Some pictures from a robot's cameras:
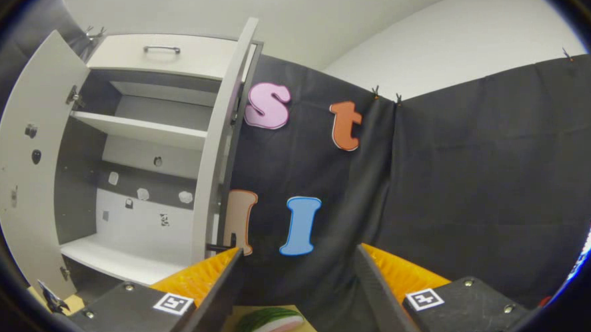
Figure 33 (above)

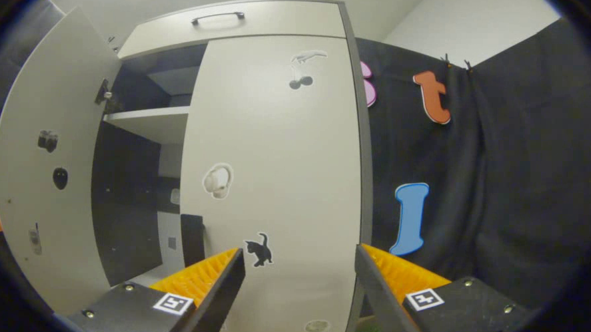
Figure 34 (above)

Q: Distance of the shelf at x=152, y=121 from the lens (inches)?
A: about 14.4 in
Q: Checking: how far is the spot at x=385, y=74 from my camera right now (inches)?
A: about 28.4 in
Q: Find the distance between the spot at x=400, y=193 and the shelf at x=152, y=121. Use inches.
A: about 30.9 in
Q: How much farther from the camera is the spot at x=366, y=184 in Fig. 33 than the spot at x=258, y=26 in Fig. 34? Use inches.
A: 26.7 in
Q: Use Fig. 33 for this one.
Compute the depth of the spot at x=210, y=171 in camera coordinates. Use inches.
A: about 8.7 in
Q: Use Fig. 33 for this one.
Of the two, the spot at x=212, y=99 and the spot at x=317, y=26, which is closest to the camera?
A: the spot at x=212, y=99
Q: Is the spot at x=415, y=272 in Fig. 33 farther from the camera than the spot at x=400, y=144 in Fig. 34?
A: no
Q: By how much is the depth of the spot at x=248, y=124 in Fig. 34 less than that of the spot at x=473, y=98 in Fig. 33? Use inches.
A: 15.2 in
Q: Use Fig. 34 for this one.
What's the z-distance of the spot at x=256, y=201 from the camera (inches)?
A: about 11.0 in
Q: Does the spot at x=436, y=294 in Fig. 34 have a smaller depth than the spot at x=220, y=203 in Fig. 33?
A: yes
